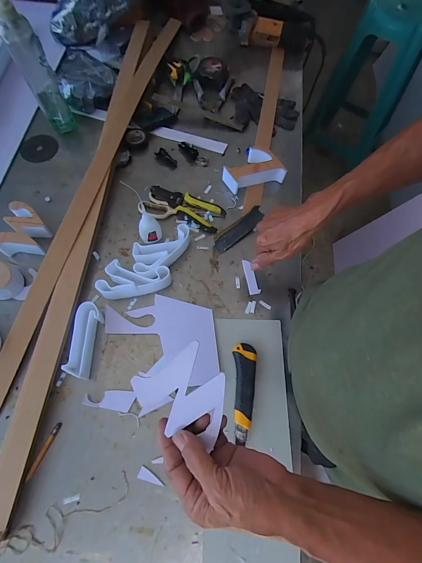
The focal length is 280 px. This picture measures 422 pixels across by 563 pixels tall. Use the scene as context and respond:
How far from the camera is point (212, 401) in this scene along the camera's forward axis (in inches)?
11.57

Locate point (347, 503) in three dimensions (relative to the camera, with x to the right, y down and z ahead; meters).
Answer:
(0.128, 0.208, 0.266)

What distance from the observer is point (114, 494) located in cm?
43.8

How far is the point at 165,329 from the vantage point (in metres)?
0.538

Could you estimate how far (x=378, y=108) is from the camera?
151.6 cm

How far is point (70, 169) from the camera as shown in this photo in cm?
68.7

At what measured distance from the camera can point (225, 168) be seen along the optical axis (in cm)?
64.0

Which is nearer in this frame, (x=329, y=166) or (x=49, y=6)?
(x=49, y=6)

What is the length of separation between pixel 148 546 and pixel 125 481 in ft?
0.298

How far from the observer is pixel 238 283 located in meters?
0.582

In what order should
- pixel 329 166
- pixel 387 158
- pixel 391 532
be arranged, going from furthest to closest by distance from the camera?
pixel 329 166 → pixel 387 158 → pixel 391 532

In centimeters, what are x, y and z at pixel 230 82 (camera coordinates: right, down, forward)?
(5.3, -55.0, 78.5)

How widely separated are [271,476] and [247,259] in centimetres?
39.9

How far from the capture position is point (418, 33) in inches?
44.16

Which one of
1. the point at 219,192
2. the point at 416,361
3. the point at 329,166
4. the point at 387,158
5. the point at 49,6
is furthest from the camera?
the point at 329,166

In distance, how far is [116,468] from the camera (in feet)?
1.491

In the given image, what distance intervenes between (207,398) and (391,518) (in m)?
0.198

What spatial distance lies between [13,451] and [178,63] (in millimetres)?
952

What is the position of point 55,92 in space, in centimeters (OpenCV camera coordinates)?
(-34.2, -41.6, 62.5)

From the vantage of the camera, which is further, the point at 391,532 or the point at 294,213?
the point at 294,213

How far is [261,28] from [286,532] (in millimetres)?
1137

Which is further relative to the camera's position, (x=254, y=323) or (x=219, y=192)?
(x=219, y=192)

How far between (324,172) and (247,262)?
1543mm
